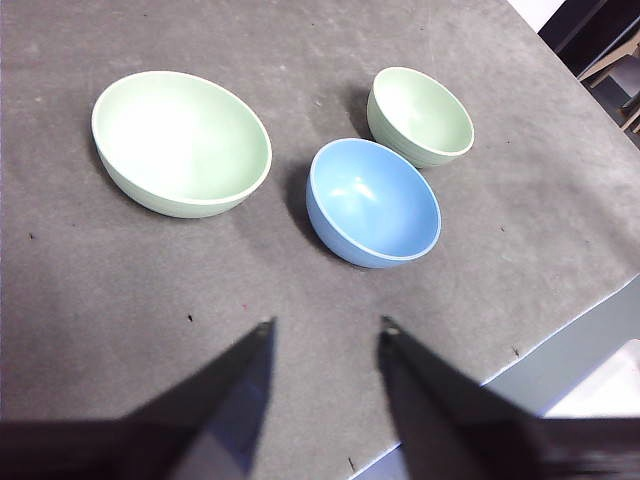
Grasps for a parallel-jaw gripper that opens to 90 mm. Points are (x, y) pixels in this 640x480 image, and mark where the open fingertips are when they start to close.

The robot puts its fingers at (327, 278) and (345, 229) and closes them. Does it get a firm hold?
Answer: Yes

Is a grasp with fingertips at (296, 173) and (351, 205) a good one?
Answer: Yes

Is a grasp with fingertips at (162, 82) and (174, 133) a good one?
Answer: Yes

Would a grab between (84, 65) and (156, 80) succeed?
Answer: No

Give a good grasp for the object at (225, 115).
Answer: [[180, 190], [198, 250]]

